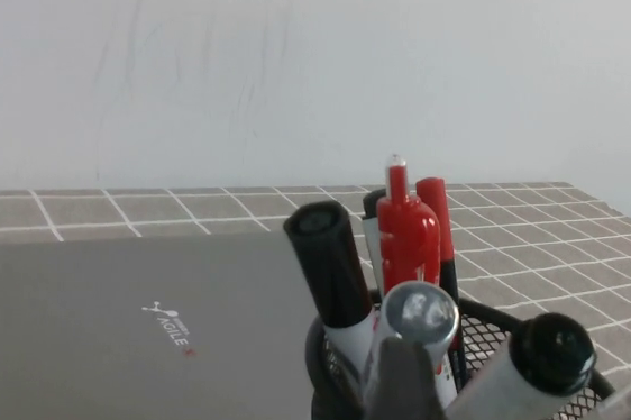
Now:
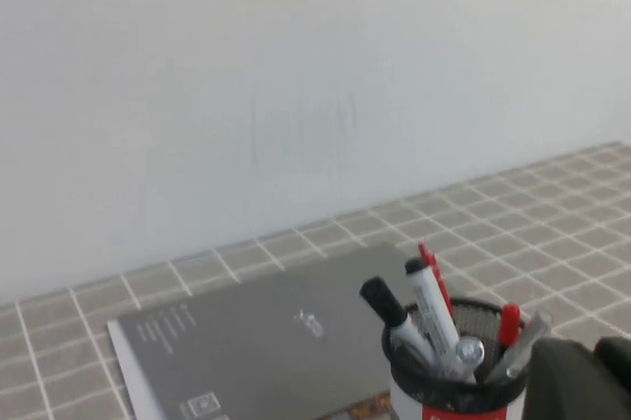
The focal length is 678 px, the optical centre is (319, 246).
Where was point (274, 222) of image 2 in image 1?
[138, 173]
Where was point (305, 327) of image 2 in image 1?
[160, 328]
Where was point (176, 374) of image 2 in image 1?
out of view
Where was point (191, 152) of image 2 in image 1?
[26, 21]
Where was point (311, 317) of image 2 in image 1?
[172, 313]
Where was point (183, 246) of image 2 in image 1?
out of view
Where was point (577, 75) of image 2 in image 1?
[547, 88]
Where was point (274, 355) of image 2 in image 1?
[95, 367]
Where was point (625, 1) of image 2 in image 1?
[616, 15]
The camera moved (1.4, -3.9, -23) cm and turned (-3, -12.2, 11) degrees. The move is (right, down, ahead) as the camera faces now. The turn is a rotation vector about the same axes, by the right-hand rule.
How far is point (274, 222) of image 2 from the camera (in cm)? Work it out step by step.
Same point in image 1: (138, 173)
Lens distortion: small
Without the rotation = (138, 173) rotated by (3, 12.2, -11) degrees = (272, 161)
Disparity in y = 161 - 222 = -61 px
Pixels from centre = 161 - 246 = -85 px
Depth = (focal length * move down - pixels from centre * move ahead) / disparity = (678 * (-3.9) - (-85) * (-23)) / (-61) = (-2644.2 - 1955) / (-61) = -4599.2 / (-61) = 75.4 cm
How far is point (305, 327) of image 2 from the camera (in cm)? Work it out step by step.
Same point in image 1: (160, 328)
Lens distortion: small
Without the rotation = (160, 328) rotated by (3, 12.2, -11) degrees = (321, 305)
Disparity in y = 305 - 327 = -22 px
Pixels from centre = 305 - 246 = 59 px
Depth = (focal length * move down - pixels from centre * move ahead) / disparity = (678 * (-3.9) - 59 * (-23)) / (-22) = (-2644.2 - (-1357)) / (-22) = -1287.2 / (-22) = 58.5 cm
